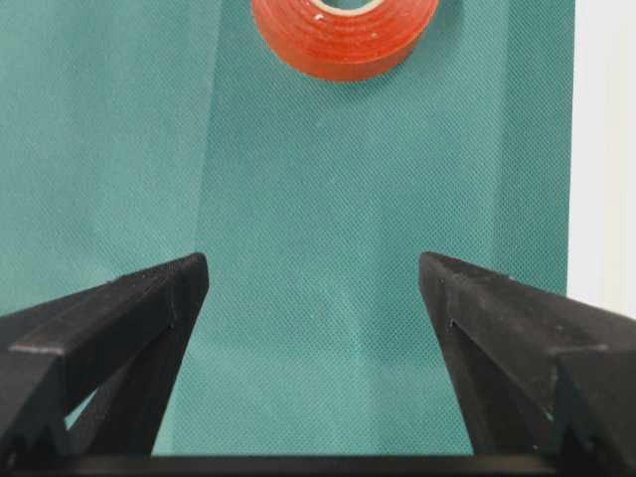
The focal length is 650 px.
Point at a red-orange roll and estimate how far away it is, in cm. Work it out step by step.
Pixel: (332, 44)
Endpoints: (265, 40), (417, 40)
Span in pixels = 417 - 265 = 152 px
Physical span ~ 5.8 cm
Distance = focal length * physical span / span in pixels = 650 * 5.8 / 152 = 24.8 cm
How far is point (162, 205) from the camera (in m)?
0.249
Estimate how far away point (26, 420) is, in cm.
7.8
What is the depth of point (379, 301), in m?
0.249
